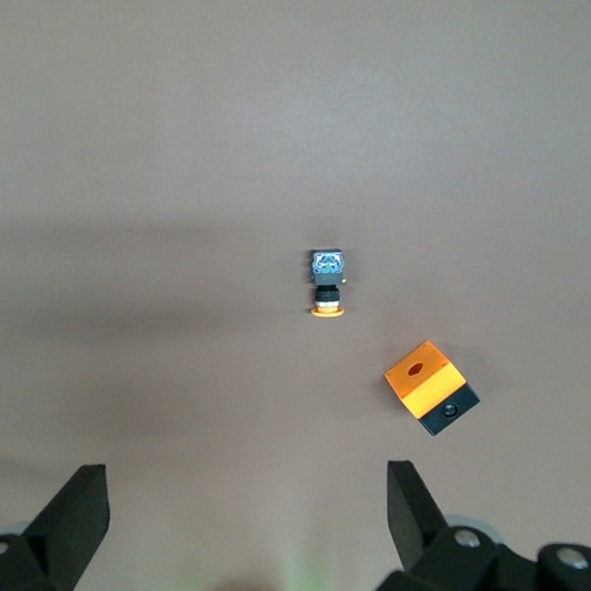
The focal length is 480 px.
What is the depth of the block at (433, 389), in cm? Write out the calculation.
True size ≈ 9.4 cm
Endpoints: (406, 356), (456, 418)
Size in the image = √((456 − 406)² + (418 − 356)²) = 80 px
Depth = focal length × true size / size in the image = 480 × 9.4 / 80 = 56.4 cm
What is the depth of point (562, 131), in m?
0.541
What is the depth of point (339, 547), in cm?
67.9
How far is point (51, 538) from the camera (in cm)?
11.4
